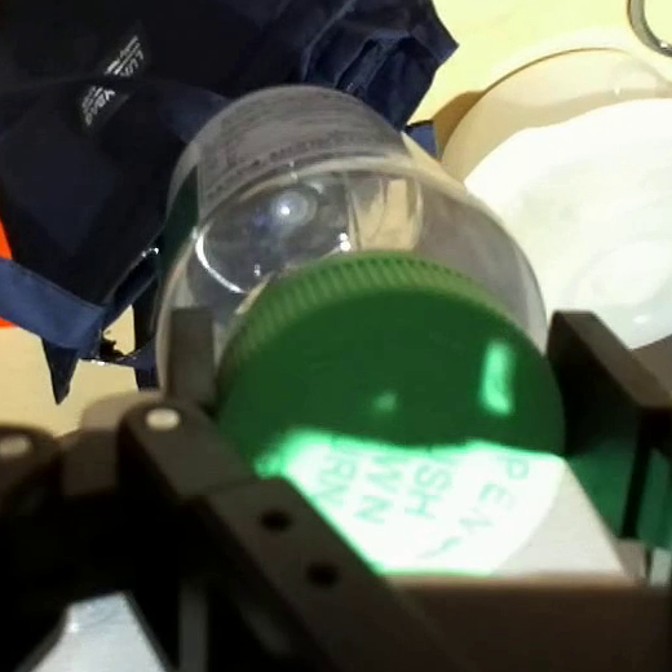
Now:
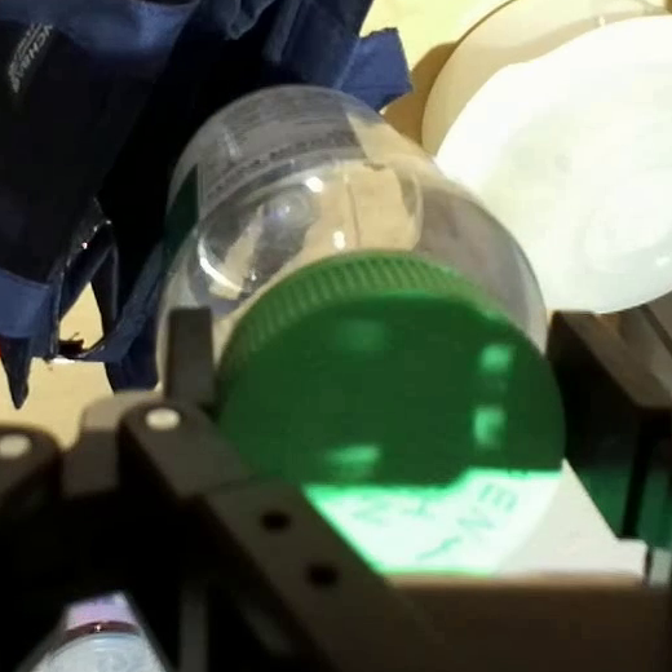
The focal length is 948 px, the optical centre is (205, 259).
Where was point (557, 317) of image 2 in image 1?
on the gripper
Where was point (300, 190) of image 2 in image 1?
moved
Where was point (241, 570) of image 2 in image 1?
on the gripper
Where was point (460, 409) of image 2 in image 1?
moved
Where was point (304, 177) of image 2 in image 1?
moved
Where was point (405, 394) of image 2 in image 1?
moved
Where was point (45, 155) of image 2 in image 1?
[110, 189]
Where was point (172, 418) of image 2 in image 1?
on the gripper
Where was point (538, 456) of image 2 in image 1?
moved
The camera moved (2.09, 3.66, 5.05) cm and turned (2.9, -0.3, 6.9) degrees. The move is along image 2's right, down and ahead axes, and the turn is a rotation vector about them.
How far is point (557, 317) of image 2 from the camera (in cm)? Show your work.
In image 1: it moves with the camera, so can't triangulate
Depth by eye ≈ 15.9 cm
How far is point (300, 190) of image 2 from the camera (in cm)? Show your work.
In image 1: it moved, so can't triangulate
Depth by eye ≈ 18.1 cm
